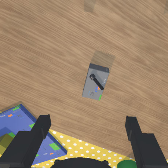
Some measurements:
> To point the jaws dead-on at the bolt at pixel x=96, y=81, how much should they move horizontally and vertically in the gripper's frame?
0.4 inches right and 0.6 inches up in the gripper's frame.
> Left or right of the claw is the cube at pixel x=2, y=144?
Left!
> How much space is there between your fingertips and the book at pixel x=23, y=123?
I estimate 8.8 inches.
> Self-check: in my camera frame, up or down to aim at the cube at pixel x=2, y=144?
I'd say down.
